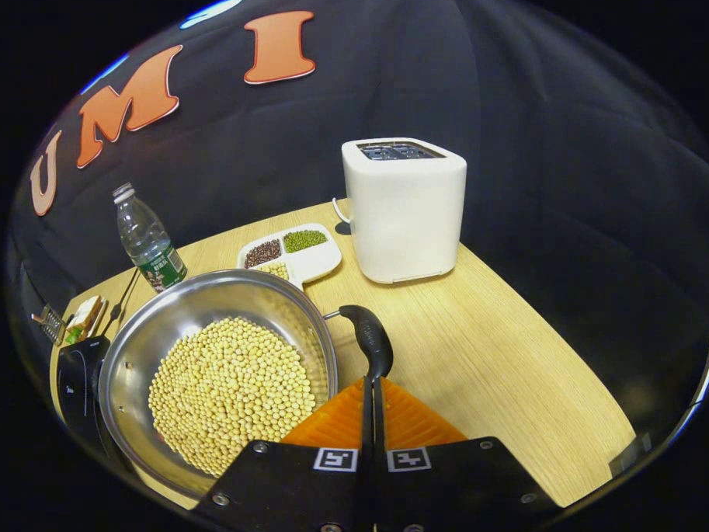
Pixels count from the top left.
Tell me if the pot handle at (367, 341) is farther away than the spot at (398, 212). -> No
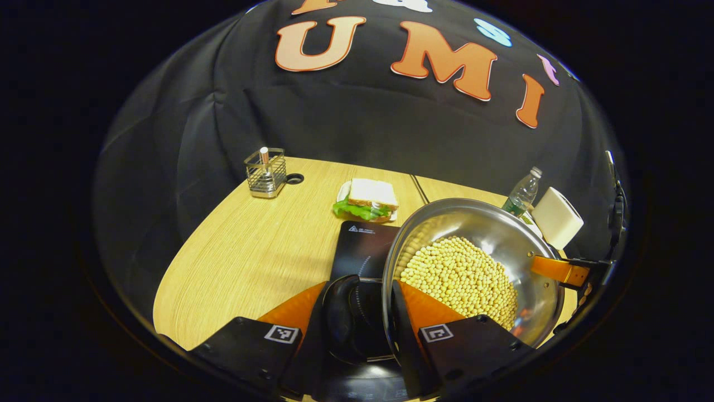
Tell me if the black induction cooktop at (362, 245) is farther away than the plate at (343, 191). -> No
